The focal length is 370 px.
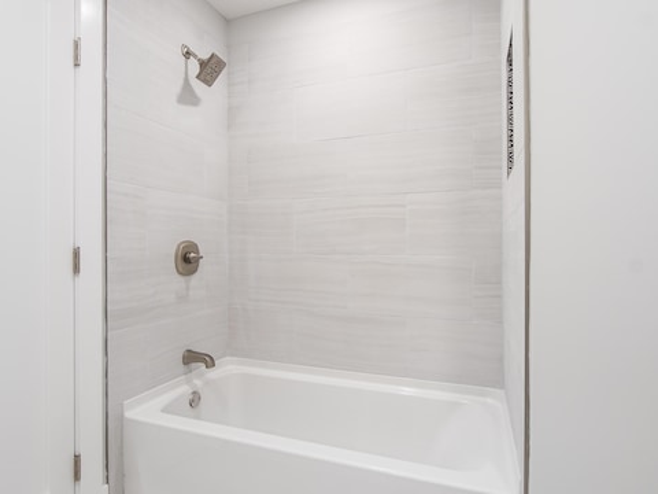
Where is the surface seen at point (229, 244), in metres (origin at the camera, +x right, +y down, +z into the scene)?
(-0.54, -0.01, 2.00)

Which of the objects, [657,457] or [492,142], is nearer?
[657,457]

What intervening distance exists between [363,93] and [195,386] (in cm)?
156

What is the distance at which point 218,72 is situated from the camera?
172cm

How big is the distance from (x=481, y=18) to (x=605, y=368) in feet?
4.73

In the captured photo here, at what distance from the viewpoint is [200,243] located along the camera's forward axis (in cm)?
179

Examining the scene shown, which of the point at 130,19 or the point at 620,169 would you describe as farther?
the point at 130,19

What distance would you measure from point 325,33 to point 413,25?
1.39 feet

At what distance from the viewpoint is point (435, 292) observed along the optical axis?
163cm

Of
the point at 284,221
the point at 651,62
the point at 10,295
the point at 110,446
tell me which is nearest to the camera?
the point at 651,62

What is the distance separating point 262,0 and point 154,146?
95 centimetres

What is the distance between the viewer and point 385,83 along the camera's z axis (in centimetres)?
169

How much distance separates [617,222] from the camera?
664mm

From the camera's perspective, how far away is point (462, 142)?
157cm

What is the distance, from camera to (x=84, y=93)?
1240mm

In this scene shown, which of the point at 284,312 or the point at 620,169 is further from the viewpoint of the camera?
the point at 284,312

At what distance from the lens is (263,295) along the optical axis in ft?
6.33

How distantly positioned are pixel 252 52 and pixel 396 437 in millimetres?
1990

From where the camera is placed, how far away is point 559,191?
2.33 feet

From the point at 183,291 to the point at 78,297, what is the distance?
49 centimetres

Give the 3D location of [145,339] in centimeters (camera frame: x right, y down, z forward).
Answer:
(-73, 37, 147)

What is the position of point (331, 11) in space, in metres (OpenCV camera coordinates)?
(0.01, -1.13, 1.78)

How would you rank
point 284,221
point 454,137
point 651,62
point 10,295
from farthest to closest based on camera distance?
point 284,221 > point 454,137 > point 10,295 > point 651,62
